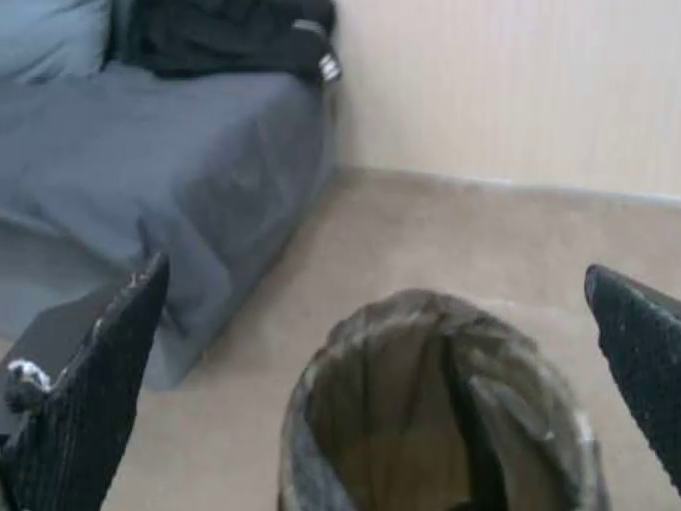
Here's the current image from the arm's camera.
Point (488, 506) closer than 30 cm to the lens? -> no
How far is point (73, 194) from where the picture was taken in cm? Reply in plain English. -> I'd say 72.1 cm.
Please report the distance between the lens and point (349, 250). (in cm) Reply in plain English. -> About 111.9 cm.
